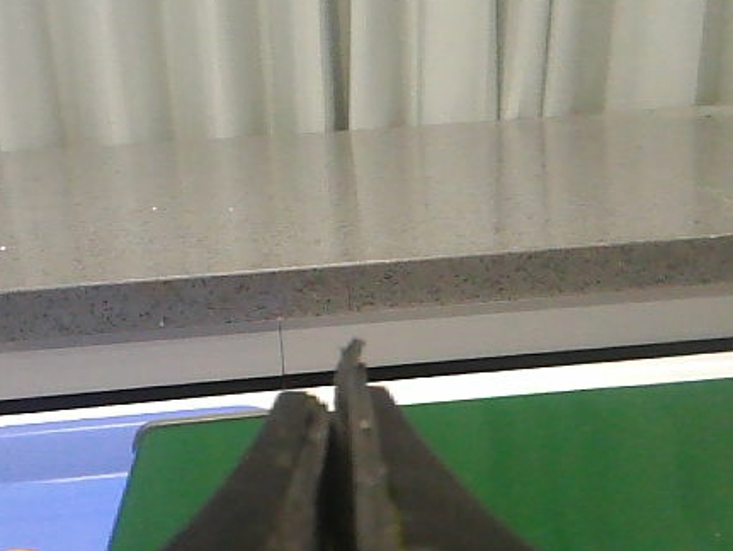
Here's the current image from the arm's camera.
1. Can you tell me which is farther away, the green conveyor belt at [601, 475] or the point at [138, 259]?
point at [138, 259]
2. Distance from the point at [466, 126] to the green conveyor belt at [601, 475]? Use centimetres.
81.2
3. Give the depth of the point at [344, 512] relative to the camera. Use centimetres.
10.2
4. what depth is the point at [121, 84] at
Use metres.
1.081
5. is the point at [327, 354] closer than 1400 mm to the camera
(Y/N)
Y
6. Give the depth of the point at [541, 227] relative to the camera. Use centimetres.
66.3
